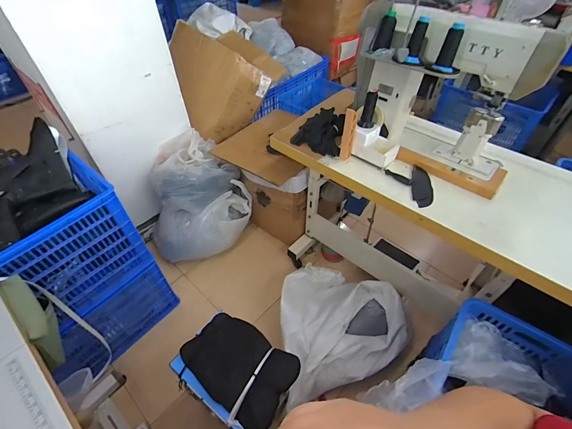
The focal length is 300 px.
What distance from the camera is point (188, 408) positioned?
1.24m

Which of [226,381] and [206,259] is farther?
[206,259]

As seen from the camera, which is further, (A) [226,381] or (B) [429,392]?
(A) [226,381]

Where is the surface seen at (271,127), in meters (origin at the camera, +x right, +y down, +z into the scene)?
(-0.081, -0.468, 1.617)

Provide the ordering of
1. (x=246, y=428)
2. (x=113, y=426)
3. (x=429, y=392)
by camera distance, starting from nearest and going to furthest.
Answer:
(x=429, y=392) < (x=246, y=428) < (x=113, y=426)

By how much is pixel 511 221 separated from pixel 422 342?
0.65m

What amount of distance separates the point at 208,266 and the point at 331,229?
0.73m

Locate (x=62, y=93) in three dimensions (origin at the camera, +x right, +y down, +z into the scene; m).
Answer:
(-0.879, -0.477, 1.179)

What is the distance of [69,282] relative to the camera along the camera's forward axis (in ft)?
3.45

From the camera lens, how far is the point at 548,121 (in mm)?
2118

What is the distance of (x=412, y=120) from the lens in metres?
1.24

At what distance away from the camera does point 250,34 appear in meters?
2.08

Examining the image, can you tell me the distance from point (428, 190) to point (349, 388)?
916 mm

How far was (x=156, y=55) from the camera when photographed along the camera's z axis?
1338mm

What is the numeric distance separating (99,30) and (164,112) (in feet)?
1.35

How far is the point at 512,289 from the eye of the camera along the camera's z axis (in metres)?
1.00

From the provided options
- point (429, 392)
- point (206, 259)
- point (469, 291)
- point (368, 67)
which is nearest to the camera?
point (429, 392)

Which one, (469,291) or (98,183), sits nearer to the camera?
(98,183)

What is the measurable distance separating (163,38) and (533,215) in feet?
5.35

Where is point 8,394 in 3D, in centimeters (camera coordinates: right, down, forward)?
(-59.3, 38.5, 64.0)

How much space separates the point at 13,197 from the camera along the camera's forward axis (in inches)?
38.58

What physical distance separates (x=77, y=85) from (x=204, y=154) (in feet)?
1.95

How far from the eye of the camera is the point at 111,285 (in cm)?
119.0
